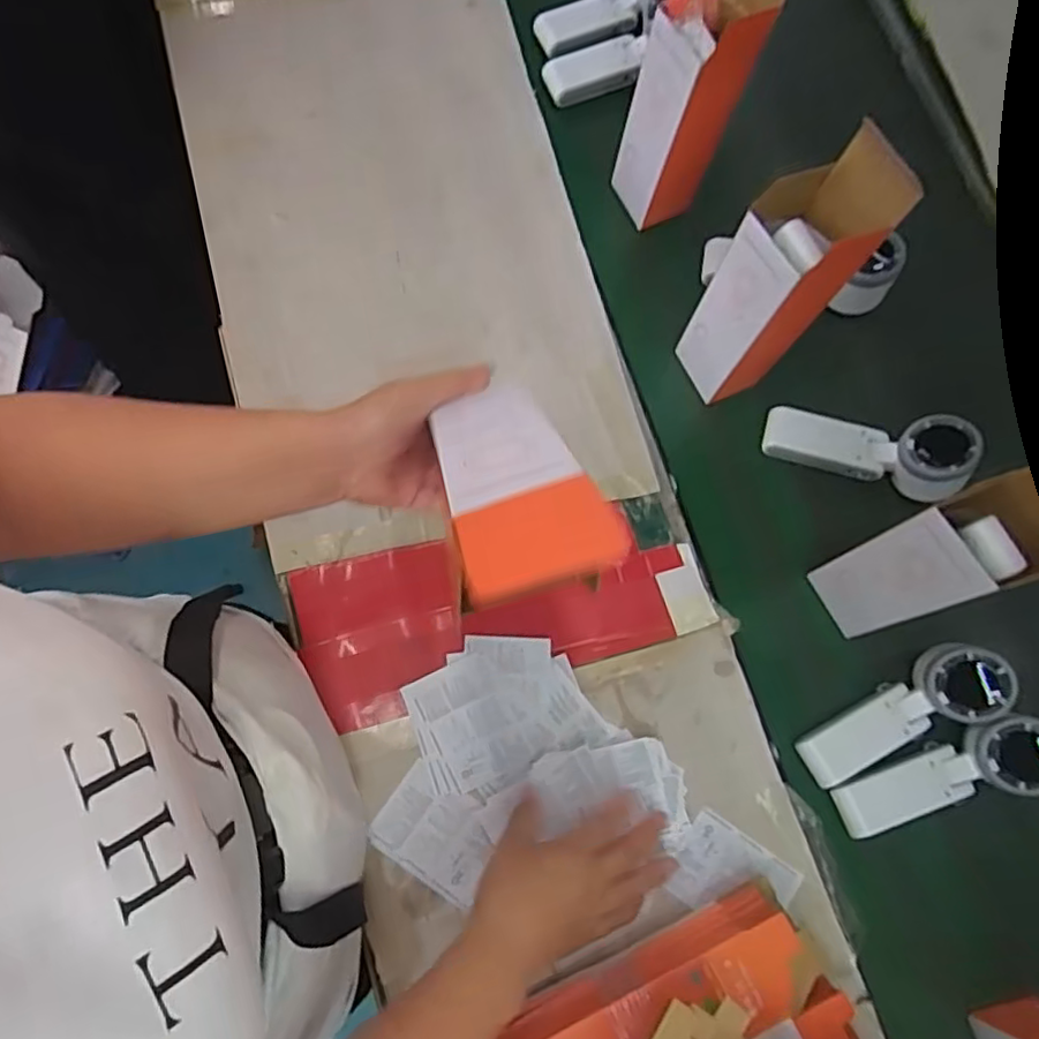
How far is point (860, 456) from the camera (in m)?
0.591
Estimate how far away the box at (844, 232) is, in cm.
53.6
